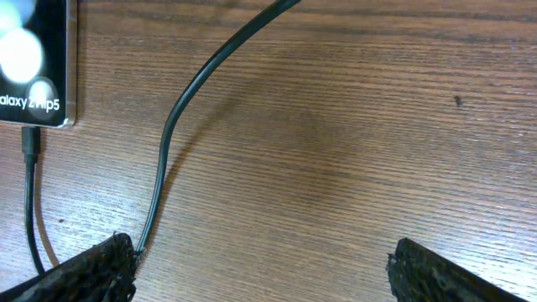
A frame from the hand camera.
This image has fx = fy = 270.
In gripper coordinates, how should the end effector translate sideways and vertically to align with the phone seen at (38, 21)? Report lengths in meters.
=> 0.149 meters left, then 0.074 meters up
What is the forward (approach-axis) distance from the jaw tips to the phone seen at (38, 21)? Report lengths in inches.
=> 4.8 inches
